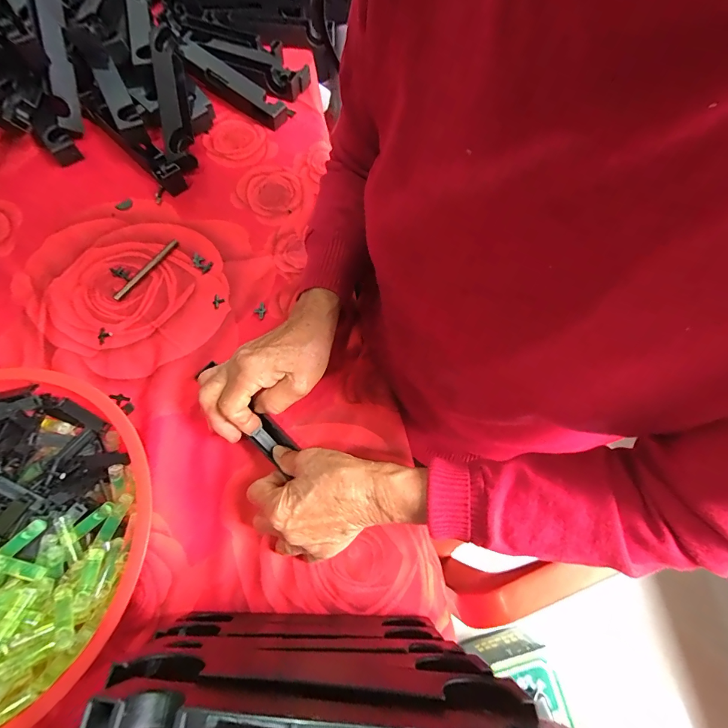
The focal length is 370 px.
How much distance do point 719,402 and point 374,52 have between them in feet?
0.872

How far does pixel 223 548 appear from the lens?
1.028ft

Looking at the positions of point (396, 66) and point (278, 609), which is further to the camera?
point (278, 609)

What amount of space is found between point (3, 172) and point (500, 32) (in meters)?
0.632

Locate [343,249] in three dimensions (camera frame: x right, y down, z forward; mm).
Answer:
(-20, -112, 364)

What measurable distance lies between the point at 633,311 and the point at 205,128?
0.581 m

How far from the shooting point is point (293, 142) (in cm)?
52.6

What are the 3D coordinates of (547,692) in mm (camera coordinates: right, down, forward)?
(314, 564, 608)

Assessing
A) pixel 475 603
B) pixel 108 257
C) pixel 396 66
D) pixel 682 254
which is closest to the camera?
pixel 682 254

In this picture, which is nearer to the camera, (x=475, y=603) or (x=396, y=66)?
(x=396, y=66)

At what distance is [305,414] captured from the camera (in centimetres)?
36.0

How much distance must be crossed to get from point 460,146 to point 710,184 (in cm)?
10.4

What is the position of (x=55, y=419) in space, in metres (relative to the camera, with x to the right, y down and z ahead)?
(-0.254, 0.047, 0.300)

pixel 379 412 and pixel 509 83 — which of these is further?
pixel 379 412

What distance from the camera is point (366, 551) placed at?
0.313 metres

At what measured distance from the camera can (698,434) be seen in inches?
7.12

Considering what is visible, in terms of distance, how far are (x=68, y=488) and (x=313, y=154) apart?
18.90 inches

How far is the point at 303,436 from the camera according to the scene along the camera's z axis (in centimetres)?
35.4

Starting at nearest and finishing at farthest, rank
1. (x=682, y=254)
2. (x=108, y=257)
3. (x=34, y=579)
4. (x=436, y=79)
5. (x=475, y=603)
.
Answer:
(x=682, y=254) → (x=436, y=79) → (x=34, y=579) → (x=475, y=603) → (x=108, y=257)

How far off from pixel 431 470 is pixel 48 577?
0.910ft

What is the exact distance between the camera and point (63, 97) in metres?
0.478

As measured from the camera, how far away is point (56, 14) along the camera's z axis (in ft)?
1.532

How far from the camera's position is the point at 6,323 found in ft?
1.291
